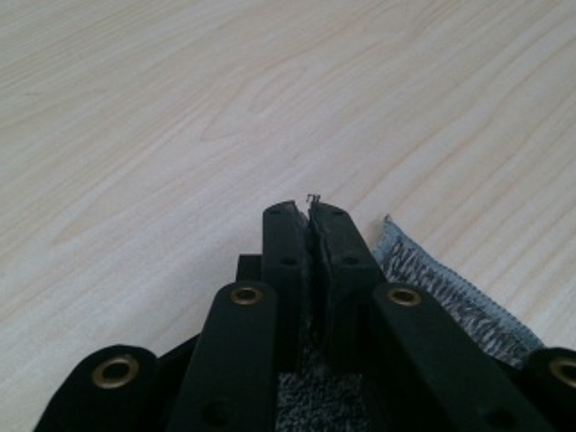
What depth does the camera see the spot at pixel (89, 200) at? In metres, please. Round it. 0.16 m.
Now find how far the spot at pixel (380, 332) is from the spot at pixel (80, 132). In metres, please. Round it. 0.16 m.
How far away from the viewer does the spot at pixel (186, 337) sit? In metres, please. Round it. 0.14 m.
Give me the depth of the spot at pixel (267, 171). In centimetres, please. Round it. 17 cm.
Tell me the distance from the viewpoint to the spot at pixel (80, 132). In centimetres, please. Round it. 17 cm.
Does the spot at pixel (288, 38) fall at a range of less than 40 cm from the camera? Yep.
